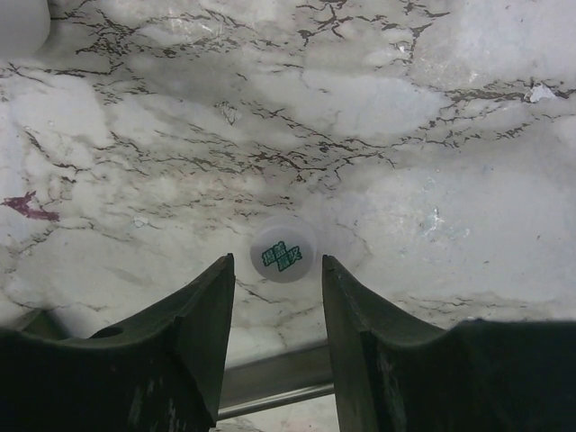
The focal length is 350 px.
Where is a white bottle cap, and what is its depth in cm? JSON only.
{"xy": [283, 251], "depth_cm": 15.5}
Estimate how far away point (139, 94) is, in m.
0.15
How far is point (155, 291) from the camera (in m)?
0.18
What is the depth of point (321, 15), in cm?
13.2
